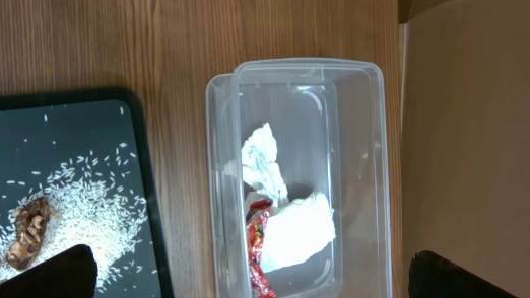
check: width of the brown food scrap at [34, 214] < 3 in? Yes.
